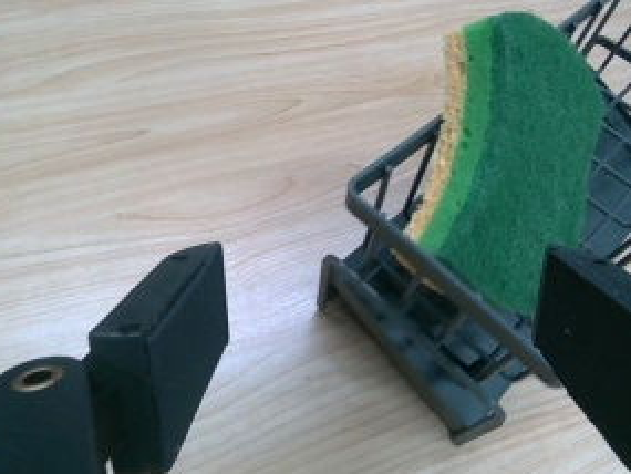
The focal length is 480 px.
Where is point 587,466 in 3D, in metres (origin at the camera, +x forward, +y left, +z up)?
(0.213, -0.126, -0.106)

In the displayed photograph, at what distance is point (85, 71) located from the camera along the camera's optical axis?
31.5 centimetres

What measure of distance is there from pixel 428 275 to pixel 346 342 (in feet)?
0.326

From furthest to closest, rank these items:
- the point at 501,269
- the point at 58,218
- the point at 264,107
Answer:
1. the point at 264,107
2. the point at 58,218
3. the point at 501,269

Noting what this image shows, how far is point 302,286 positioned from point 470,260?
0.117 m

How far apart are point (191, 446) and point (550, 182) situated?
0.179 meters

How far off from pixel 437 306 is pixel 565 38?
0.113 metres

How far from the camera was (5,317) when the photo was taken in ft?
0.752

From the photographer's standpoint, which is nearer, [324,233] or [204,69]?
[324,233]

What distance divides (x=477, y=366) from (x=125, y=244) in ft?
0.601

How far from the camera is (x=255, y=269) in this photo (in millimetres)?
253

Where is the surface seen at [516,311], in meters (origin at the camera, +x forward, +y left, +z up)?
(0.162, -0.070, -0.026)

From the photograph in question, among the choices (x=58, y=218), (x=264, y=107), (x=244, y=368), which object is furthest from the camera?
(x=264, y=107)

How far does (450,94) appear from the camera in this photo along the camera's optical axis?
0.558 ft

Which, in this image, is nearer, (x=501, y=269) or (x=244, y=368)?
(x=501, y=269)

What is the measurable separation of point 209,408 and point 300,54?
0.803 feet

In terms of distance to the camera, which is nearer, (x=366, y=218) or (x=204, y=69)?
(x=366, y=218)

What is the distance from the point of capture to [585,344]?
0.080 m

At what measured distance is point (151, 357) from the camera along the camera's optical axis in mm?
68

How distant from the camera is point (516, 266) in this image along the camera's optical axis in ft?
0.522

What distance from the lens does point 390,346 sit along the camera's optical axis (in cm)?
20.9

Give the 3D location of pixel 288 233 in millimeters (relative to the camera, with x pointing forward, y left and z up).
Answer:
(265, 14, 2)

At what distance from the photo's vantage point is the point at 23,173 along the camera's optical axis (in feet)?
0.890
